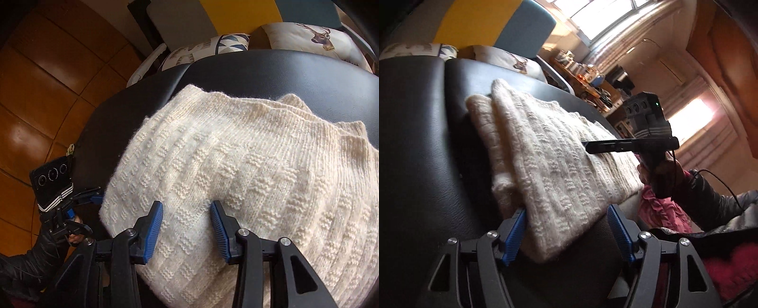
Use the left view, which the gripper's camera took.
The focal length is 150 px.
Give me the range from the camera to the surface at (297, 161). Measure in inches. 3.7 in
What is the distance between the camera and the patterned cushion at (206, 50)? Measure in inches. 19.0 in
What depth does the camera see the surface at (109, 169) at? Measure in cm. 27.5 cm
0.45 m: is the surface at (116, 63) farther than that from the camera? Yep
